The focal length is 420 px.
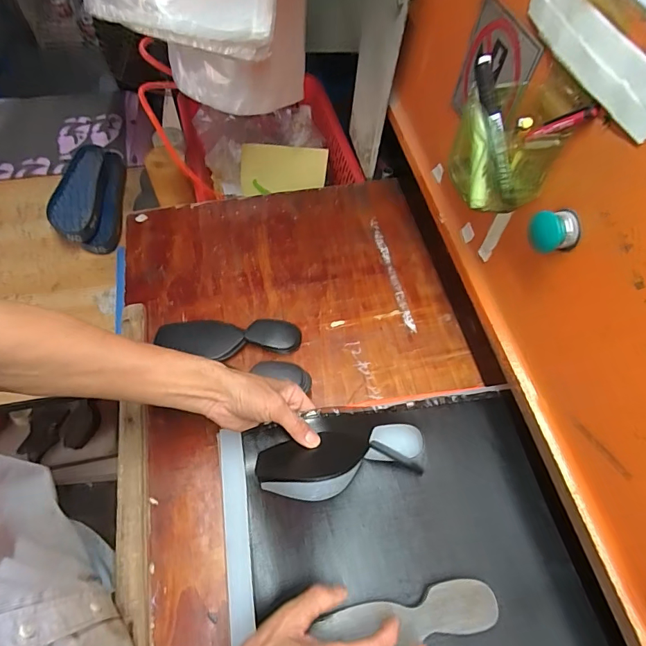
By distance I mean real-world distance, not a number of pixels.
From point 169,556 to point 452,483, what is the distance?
1.113 feet

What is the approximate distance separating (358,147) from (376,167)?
0.383 feet

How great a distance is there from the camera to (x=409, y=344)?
2.125ft

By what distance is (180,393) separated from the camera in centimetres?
43.4

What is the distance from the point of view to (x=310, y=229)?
0.76 m

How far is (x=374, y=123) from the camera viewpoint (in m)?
0.80

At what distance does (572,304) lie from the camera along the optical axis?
1.321 ft

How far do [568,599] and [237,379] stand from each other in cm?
42.0

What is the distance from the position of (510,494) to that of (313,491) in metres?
0.23

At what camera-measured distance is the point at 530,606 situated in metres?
0.44

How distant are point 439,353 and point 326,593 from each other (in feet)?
1.21

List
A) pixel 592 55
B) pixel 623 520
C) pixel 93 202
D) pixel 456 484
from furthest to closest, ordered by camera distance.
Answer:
1. pixel 93 202
2. pixel 456 484
3. pixel 623 520
4. pixel 592 55

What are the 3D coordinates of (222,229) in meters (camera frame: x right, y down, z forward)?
(-0.176, -0.165, 0.741)

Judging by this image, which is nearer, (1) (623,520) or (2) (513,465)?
(1) (623,520)

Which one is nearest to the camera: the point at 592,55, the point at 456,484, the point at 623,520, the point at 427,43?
the point at 592,55

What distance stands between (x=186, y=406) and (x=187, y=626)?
241 mm

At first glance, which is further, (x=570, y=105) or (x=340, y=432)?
(x=340, y=432)

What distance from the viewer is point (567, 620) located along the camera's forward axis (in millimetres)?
435

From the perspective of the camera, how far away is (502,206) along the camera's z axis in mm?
411

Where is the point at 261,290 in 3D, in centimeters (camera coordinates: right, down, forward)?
(-10.0, -5.2, 68.5)

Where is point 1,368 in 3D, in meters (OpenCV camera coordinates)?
(-0.281, 0.040, 0.369)

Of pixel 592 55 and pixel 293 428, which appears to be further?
pixel 293 428

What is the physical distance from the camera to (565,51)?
35.1cm
